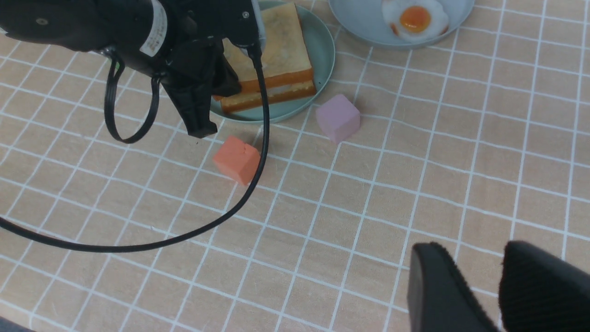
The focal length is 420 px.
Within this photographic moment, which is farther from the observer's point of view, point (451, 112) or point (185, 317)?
point (451, 112)

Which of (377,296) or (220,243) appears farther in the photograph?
(220,243)

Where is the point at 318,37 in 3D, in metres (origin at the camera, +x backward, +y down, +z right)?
(-0.533, -0.173, 0.018)

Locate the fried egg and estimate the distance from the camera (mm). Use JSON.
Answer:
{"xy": [415, 20], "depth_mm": 526}

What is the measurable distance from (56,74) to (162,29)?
1.090ft

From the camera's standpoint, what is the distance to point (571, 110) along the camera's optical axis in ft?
1.518

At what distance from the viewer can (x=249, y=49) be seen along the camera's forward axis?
362 mm

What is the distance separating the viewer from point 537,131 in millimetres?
456

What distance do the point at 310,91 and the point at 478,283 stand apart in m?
0.274

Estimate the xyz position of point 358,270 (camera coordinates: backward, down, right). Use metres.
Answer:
(-0.412, 0.096, 0.054)

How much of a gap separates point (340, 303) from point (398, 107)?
0.759 feet

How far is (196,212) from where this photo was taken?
456 millimetres

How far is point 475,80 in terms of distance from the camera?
0.492 meters

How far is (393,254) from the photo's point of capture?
0.415m

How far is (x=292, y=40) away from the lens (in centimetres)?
48.2

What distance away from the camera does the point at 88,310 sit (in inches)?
16.61

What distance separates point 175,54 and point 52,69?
0.331 meters

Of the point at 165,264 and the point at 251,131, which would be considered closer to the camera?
the point at 165,264
